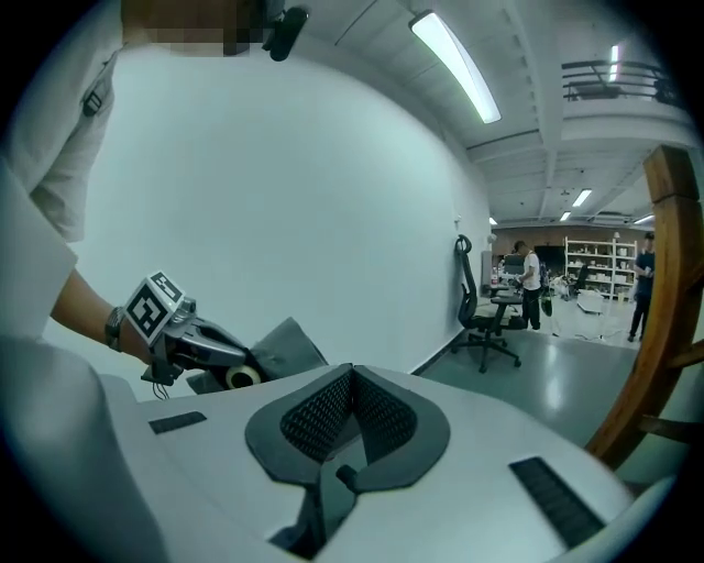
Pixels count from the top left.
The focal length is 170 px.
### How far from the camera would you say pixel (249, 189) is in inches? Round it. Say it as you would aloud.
Nineteen inches

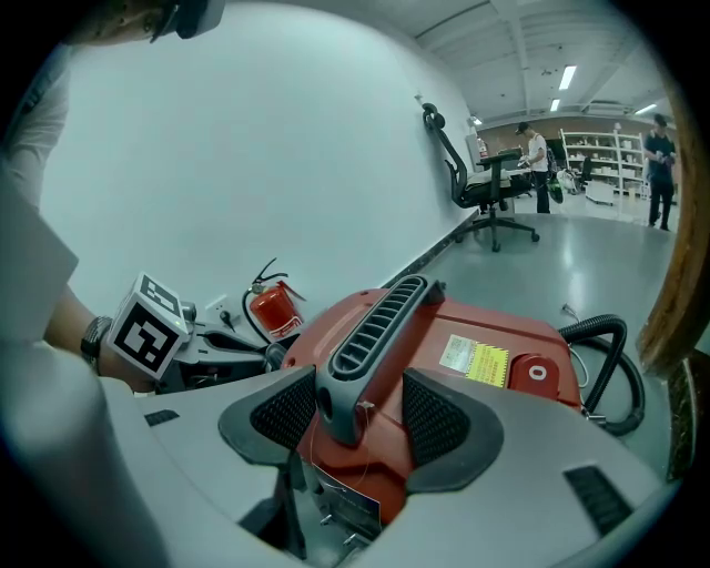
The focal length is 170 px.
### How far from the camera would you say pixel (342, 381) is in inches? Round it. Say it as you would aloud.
Four inches

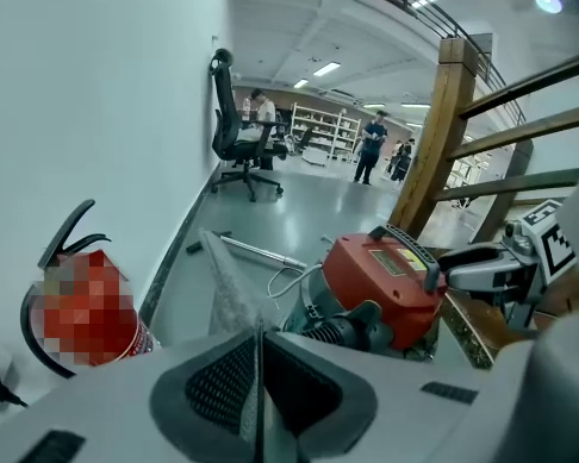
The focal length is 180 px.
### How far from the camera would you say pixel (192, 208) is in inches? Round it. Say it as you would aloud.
Forty inches

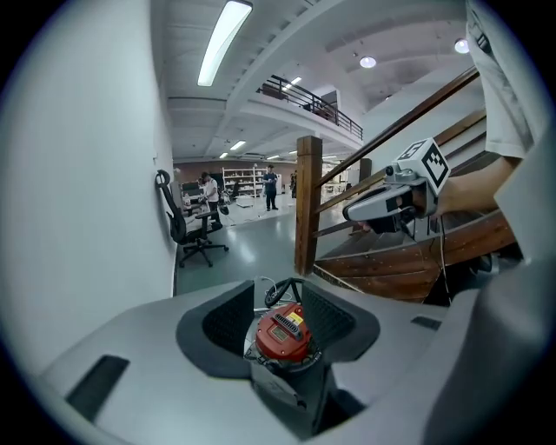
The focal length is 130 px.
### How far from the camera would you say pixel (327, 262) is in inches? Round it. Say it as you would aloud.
Forty-six inches

